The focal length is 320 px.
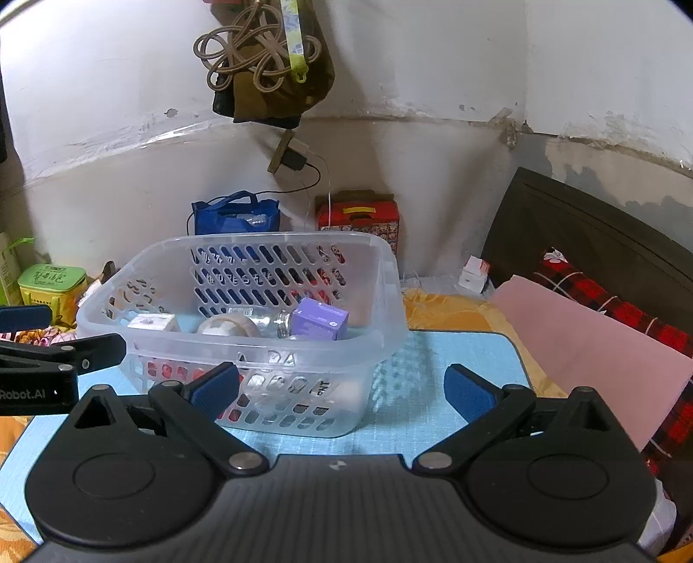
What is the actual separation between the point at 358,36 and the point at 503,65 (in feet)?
1.761

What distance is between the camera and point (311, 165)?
2.998 ft

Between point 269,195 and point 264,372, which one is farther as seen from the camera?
point 269,195

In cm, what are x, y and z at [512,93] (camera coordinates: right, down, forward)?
(62.4, -70.9, 90.0)

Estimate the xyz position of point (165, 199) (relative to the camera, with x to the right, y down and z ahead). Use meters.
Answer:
(-0.541, -0.273, 0.865)

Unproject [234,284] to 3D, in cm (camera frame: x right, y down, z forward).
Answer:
(-13.0, -0.4, 38.1)

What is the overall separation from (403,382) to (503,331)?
0.488 metres

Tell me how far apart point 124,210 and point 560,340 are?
127.0 centimetres

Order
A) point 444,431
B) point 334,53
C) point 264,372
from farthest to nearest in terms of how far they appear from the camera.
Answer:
1. point 334,53
2. point 444,431
3. point 264,372

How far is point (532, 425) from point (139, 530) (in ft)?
0.310

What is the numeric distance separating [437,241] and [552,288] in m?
0.503

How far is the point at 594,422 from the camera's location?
0.208ft

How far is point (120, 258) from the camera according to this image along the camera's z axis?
3.004 feet

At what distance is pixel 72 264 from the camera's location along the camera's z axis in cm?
86.8

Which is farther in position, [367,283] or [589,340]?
[589,340]

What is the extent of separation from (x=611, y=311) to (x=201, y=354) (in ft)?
2.744

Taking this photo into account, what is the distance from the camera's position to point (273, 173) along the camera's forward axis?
90.4 centimetres

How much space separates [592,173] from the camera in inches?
28.45

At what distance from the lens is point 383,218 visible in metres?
1.011

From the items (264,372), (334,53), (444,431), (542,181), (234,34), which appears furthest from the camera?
(542,181)

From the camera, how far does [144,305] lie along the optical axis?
1.063 ft

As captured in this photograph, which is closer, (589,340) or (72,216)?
(589,340)

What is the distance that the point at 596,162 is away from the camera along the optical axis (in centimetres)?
69.7
